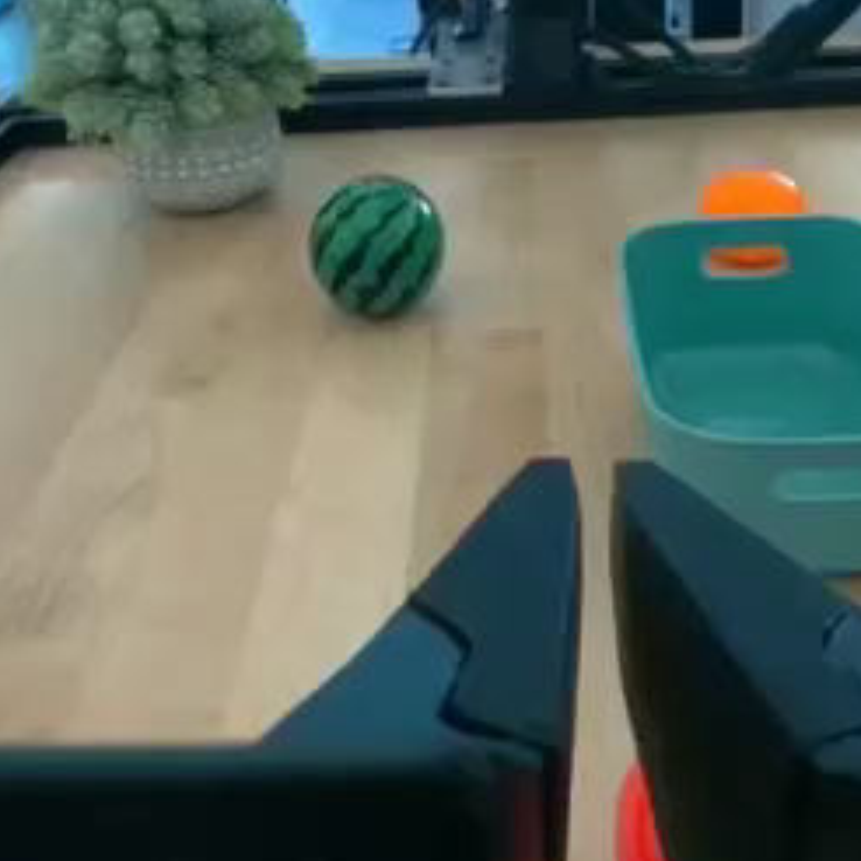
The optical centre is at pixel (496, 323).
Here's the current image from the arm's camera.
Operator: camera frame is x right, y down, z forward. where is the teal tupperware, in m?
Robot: [0.129, 0.033, 0.422]
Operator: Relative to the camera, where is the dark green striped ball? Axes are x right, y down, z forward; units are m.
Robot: [-0.053, -0.036, 0.490]
